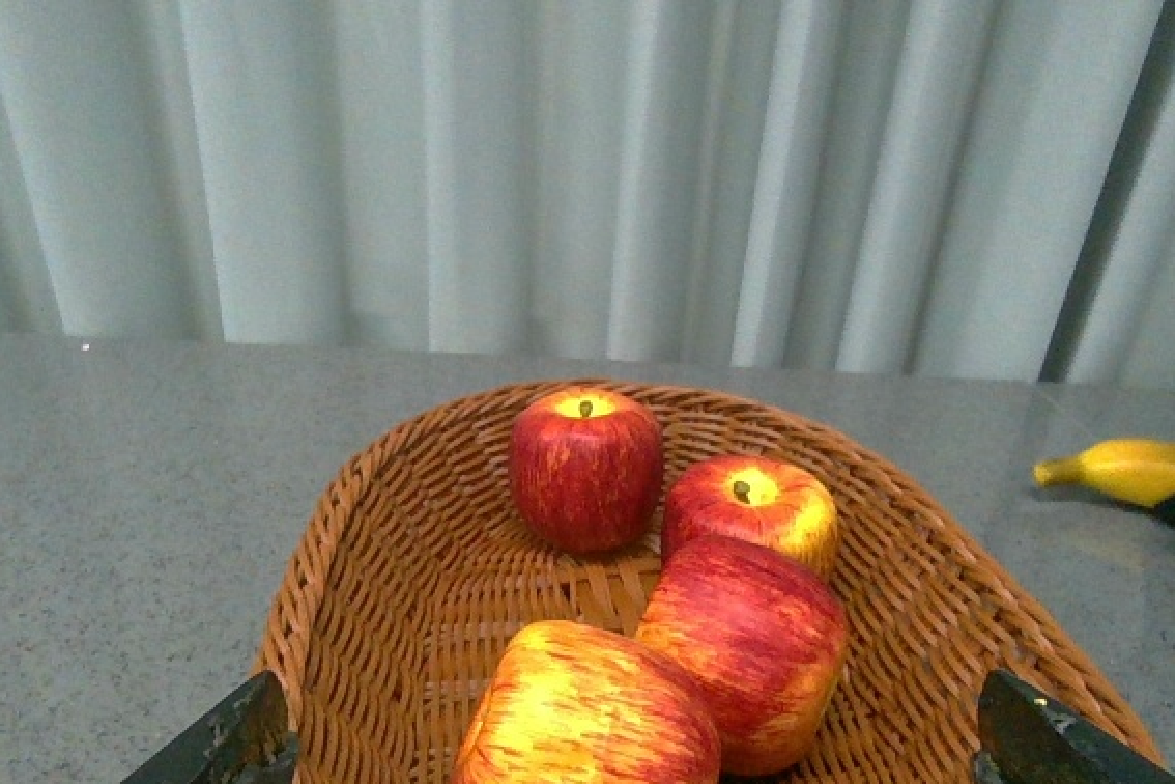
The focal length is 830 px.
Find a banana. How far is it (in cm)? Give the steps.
Location: (1140, 471)
Edge pixels: (1121, 438), (1121, 500)
Size in pixels = 500 - 438 = 62 px
True size ≈ 3.5 cm
Depth = focal length · true size / size in pixels = 830 · 3.5 / 62 = 46.9 cm
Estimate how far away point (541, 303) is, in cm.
67.2
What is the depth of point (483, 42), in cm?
54.8
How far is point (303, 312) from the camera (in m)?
0.65
